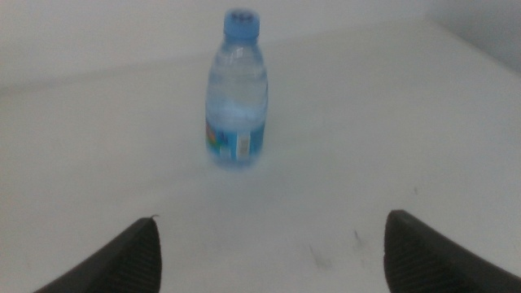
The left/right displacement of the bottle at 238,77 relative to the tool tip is 2.4 centimeters to the left.
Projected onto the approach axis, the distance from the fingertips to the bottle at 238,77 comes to 23.2 centimeters.
